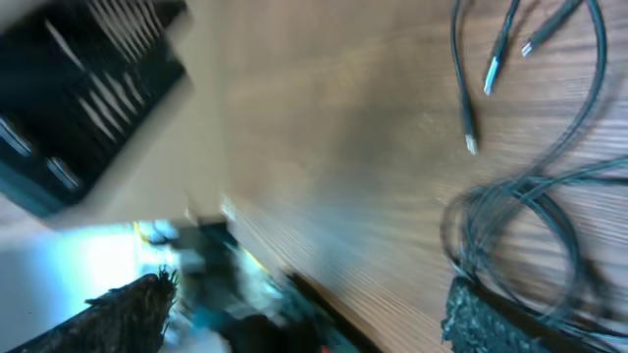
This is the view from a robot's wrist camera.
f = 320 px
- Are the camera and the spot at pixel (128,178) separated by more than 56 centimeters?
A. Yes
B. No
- A.
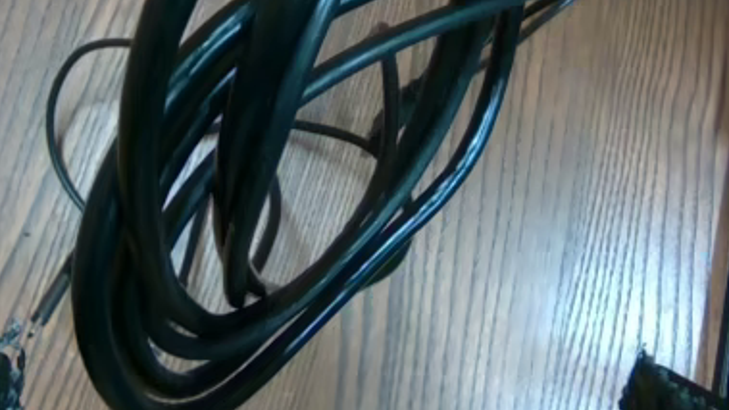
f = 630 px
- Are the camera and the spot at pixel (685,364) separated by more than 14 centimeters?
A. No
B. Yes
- B.
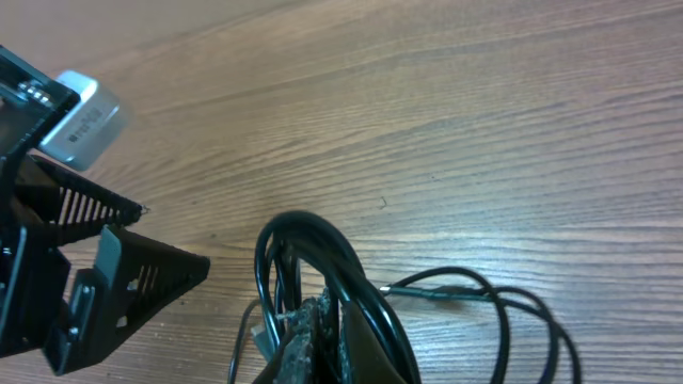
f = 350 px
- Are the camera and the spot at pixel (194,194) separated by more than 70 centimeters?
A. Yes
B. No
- B.
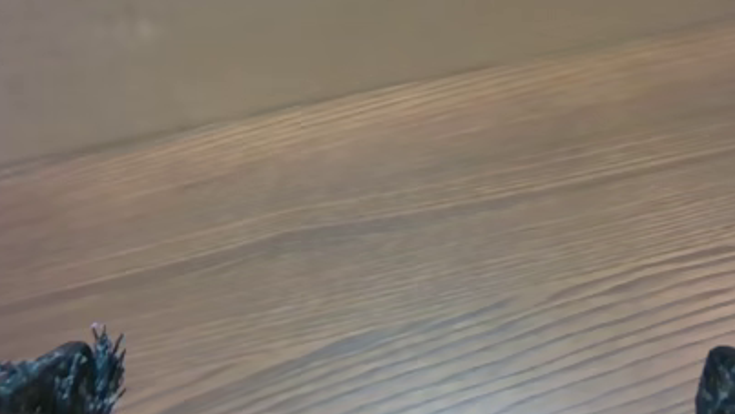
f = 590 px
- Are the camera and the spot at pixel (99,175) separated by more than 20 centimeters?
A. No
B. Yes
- B.
